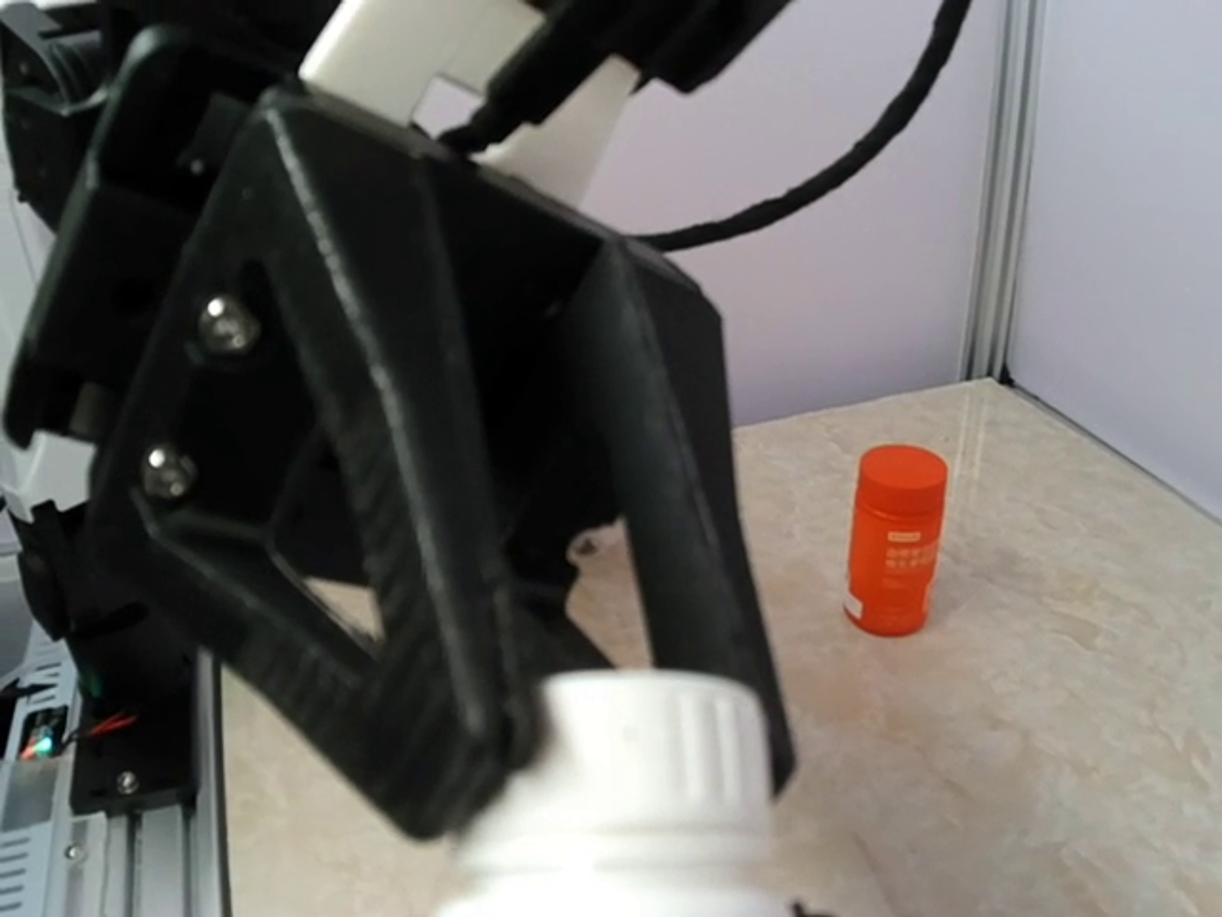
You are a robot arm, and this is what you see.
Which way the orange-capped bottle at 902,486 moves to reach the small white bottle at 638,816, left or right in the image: left.
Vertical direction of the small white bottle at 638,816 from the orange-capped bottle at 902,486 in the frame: down
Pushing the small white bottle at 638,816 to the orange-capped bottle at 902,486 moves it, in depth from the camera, farther
